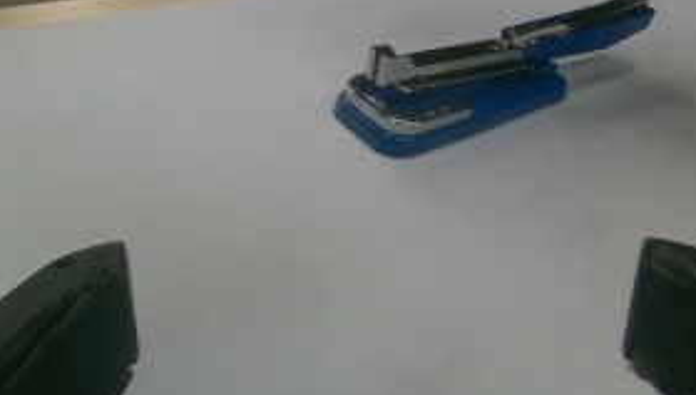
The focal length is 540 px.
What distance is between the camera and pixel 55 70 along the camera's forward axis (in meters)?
0.293

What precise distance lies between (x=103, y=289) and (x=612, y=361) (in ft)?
0.538

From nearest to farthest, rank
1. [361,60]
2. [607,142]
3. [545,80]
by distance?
[607,142], [545,80], [361,60]

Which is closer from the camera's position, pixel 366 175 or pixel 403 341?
pixel 403 341

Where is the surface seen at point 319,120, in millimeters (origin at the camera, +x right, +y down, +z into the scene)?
(-15, -39, 277)

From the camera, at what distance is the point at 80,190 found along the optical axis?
218 millimetres

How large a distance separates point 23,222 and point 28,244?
0.045ft

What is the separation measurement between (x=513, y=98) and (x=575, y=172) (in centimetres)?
5.5

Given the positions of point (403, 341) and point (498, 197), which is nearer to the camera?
point (403, 341)

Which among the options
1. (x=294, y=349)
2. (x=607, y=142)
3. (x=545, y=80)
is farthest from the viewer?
(x=545, y=80)

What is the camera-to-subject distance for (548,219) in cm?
23.1

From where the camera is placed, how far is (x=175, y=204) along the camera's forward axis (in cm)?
21.7

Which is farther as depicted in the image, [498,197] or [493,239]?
[498,197]

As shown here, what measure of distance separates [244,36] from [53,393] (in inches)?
12.29

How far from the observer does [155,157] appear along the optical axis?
0.787ft

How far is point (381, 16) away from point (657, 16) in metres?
0.226

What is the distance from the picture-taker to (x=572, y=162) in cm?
26.8

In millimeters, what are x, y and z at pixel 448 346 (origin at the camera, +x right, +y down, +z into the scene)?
(33, 49, 176)

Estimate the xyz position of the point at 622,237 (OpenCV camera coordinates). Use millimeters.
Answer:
(114, 17, 227)

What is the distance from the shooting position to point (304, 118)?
277mm

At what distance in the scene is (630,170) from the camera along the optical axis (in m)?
0.268

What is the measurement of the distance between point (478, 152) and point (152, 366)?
0.179m

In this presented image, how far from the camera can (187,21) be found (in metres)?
0.358
